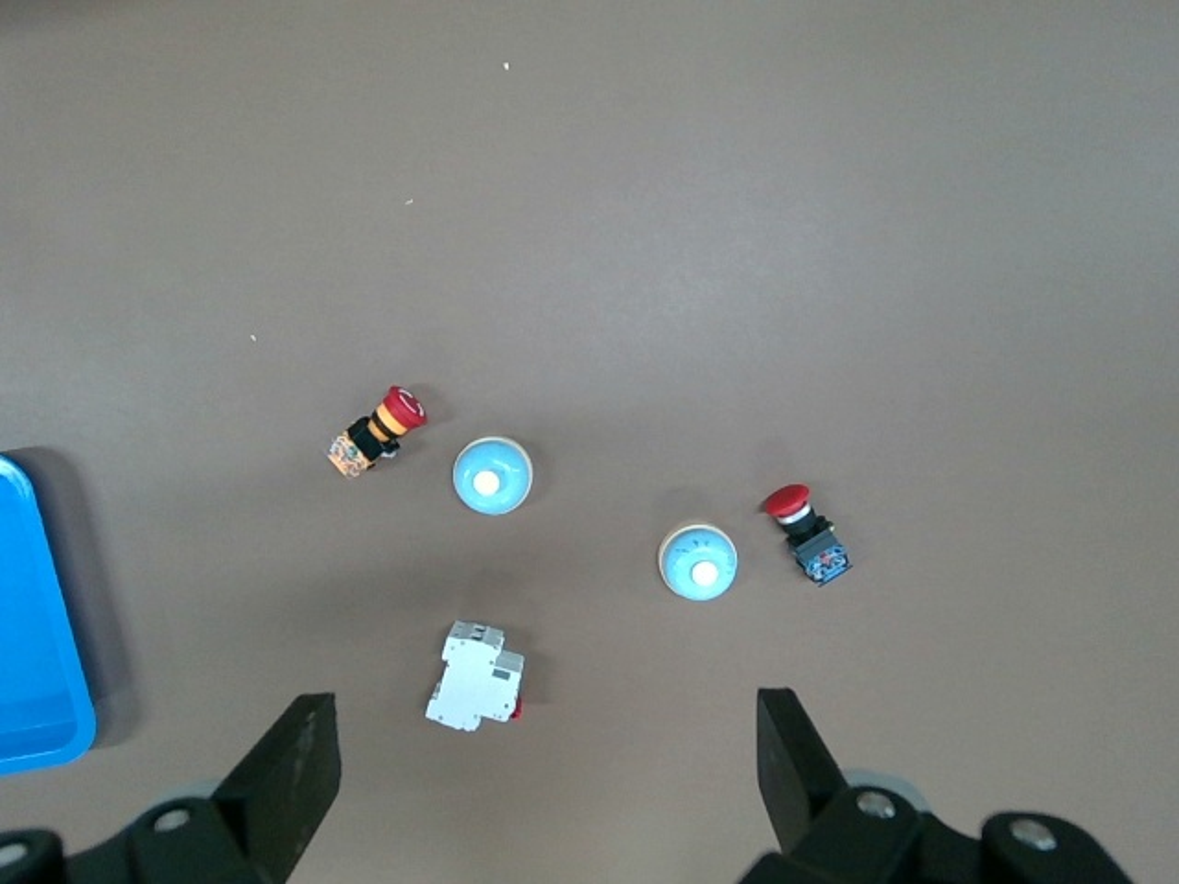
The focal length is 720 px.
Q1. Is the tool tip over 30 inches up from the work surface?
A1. No.

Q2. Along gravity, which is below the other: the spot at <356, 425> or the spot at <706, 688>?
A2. The spot at <706, 688> is lower.

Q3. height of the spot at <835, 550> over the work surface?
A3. It's 1.0 inches up.

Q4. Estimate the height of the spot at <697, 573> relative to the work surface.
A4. It's 1.4 inches up.

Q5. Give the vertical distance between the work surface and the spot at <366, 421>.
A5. It's 0.8 inches up.

